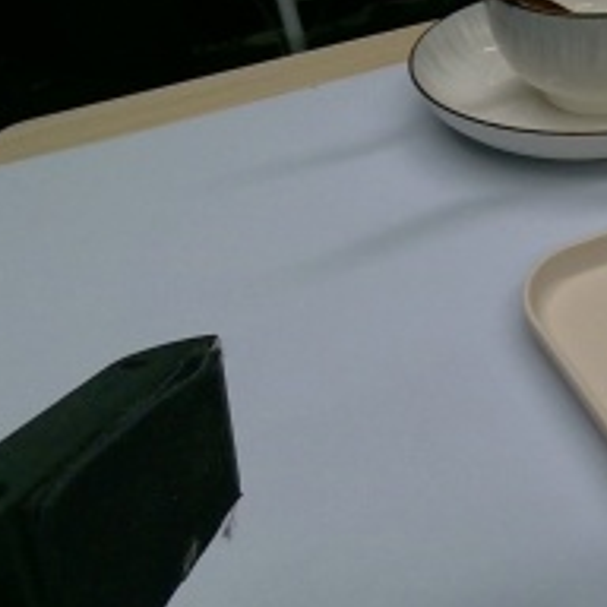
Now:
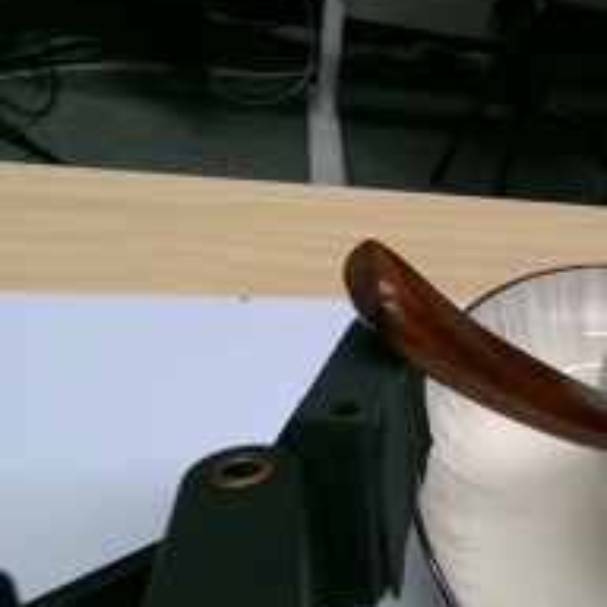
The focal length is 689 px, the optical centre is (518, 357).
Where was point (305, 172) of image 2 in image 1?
hidden
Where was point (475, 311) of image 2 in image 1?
[432, 30]
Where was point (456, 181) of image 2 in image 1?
hidden
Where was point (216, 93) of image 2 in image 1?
hidden
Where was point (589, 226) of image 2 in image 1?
hidden
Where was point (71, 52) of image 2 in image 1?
hidden
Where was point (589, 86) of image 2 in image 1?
out of view
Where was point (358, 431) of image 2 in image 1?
on the gripper
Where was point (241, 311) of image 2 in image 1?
[316, 90]
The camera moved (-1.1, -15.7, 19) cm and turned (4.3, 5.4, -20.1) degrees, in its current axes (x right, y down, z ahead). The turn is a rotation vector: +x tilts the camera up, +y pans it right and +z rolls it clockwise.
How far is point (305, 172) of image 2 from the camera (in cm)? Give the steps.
In image 1: hidden, so can't triangulate
Depth by eye: about 141.8 cm
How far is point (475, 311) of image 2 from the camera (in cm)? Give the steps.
In image 1: (432, 30)
Lens distortion: small
With the camera's turn undone = (432, 30) rotated by (-4.3, -5.4, 20.1) degrees = (477, 68)
Disparity in y = 68 - 311 = -243 px
Pixels from centre = 68 - 357 = -289 px
Depth = (focal length * move down - pixels from centre * move ahead) / disparity = (689 * (-15.7) - (-289) * 19) / (-243) = (-10817.3 - (-5491)) / (-243) = -5326.3 / (-243) = 21.9 cm
